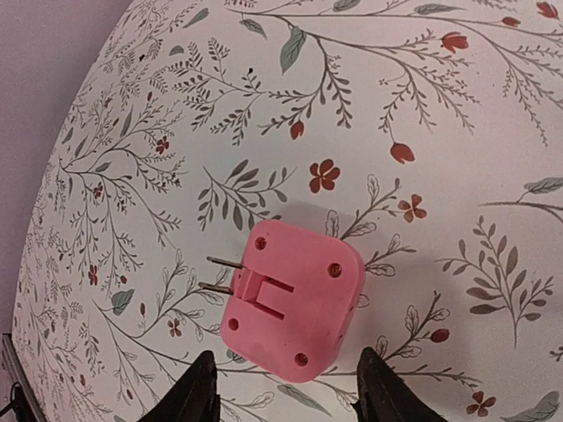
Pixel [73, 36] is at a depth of 33 cm.
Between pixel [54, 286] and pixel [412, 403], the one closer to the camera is pixel [412, 403].
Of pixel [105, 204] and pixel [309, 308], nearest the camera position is pixel [309, 308].
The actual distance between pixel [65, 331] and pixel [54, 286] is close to 5 cm.
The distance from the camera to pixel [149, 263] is 19 cm.
